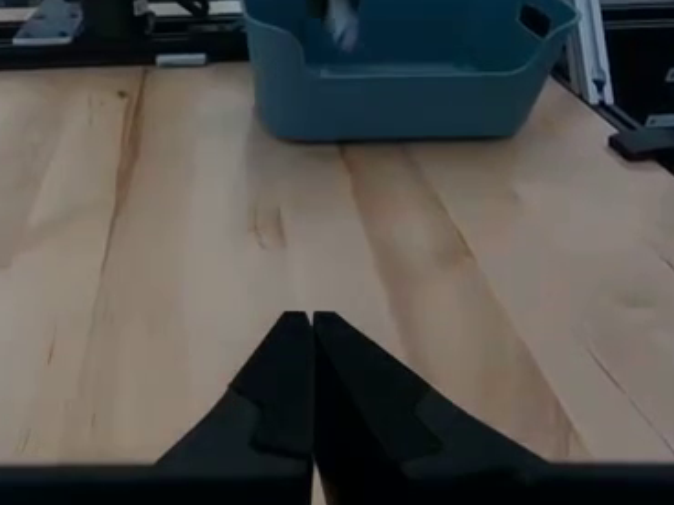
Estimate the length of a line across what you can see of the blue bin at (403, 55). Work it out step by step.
Real size: about 18.4 cm
Edge pixels: (249, 54), (559, 47)
Apparent size = sqrt((559 - 249)^2 + (54 - 47)^2) = 310 px
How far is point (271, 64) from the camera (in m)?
0.35
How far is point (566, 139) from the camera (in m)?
0.39
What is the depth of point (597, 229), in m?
0.31
